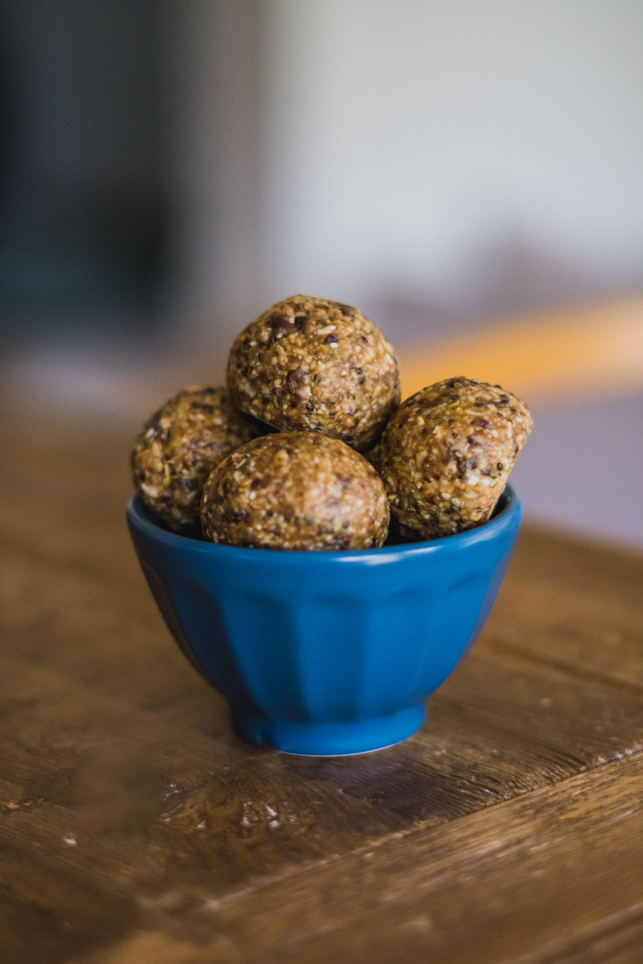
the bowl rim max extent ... 9.2 cm
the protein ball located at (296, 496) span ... 4.3 cm
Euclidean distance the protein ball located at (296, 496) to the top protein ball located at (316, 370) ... 3.9 cm
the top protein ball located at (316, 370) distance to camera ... 33.8 cm
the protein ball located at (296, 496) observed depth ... 31.5 cm
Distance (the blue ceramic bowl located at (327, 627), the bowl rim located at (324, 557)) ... 2.0 cm
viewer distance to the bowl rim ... 31.4 cm
